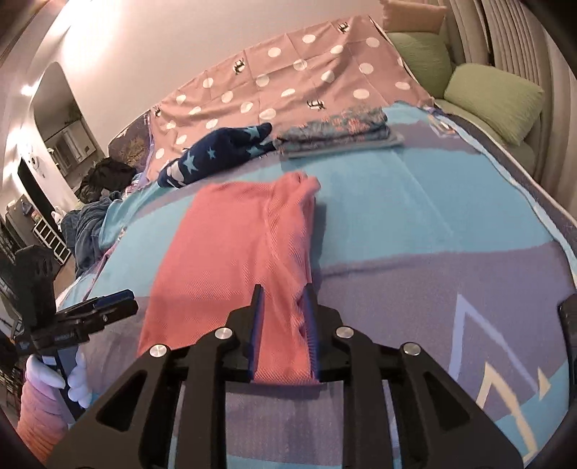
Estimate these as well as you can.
**is there a pink garment here
Return a boolean.**
True

**Locate a navy star-print garment and estimate the distance from the camera (m).**
column 216, row 155, 0.46 meters

**How far does the camera sit from the point at column 163, row 191? Measure in m. Roughly is fine. Reply in plain English.**
From where the picture was taken, the point at column 163, row 191 is about 0.71 meters away.

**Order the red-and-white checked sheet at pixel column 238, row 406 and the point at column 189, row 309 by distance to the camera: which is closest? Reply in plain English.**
I don't see any red-and-white checked sheet in this image.

